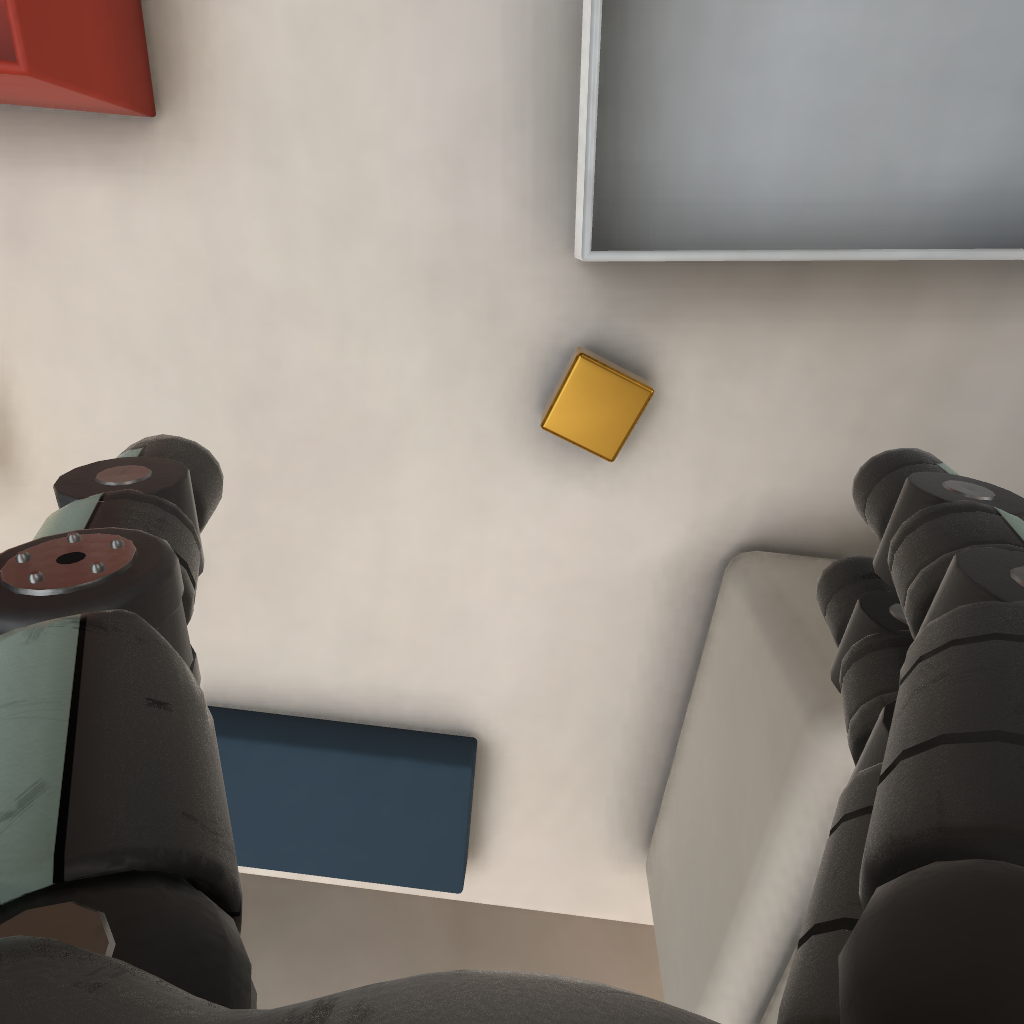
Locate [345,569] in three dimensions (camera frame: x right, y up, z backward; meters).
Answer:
(-0.126, -0.043, -0.444)

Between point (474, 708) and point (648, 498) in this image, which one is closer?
point (648, 498)

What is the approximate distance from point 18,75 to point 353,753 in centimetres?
45.0

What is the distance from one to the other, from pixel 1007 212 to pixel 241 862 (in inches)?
29.15

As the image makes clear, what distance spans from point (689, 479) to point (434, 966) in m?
1.567

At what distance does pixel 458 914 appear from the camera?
5.093ft

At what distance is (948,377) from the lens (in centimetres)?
35.9

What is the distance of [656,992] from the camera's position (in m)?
1.428

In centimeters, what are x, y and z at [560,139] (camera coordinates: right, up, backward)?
(2.7, 20.4, -32.3)

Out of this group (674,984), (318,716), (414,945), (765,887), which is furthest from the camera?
(414,945)

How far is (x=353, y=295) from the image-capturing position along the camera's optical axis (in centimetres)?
36.4

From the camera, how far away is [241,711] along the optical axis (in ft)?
1.654

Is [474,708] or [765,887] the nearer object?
[765,887]

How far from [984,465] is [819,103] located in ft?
0.800

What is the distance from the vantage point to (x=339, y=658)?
1.572ft

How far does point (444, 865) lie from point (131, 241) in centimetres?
53.3

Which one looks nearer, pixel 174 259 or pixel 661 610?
pixel 174 259

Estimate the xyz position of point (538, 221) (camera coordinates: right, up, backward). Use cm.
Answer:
(1.5, 16.8, -34.0)

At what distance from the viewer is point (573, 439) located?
362mm

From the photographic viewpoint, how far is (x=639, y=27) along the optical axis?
29.8cm

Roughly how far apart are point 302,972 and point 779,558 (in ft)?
5.301

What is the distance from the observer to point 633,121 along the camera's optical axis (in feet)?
1.031

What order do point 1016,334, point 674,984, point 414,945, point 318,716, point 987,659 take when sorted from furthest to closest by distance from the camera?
point 414,945 → point 318,716 → point 674,984 → point 1016,334 → point 987,659
